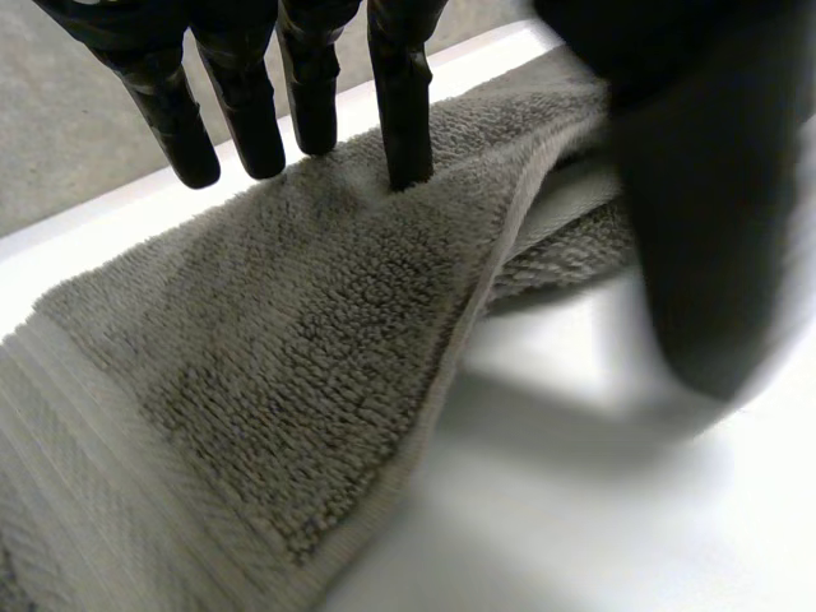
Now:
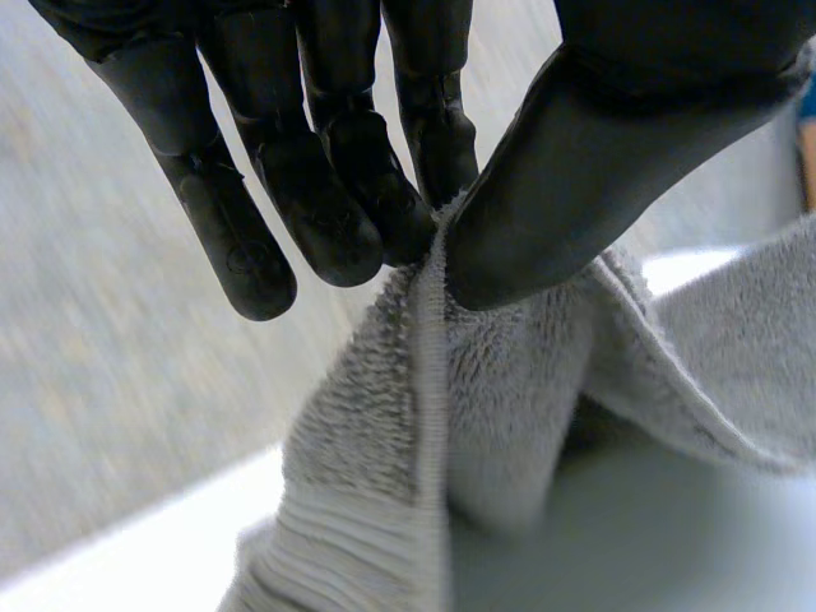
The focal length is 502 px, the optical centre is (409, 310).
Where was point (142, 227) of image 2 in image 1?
out of view
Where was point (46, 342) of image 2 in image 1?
out of view
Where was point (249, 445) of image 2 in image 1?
[48, 197]
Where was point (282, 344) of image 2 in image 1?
[65, 84]
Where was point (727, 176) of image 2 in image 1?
out of view
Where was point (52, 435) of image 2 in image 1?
out of view
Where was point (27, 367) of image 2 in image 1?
out of view
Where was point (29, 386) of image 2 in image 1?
out of view
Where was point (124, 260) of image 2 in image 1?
out of view
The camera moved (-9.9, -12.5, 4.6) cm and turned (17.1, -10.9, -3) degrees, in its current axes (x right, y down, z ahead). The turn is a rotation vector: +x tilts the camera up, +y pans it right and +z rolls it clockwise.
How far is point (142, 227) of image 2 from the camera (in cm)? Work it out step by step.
Same point in image 1: out of view, so can't triangulate
Estimated depth ≈ 52.9 cm
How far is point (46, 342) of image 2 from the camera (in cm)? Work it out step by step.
Same point in image 1: out of view, so can't triangulate
Estimated depth ≈ 49.2 cm
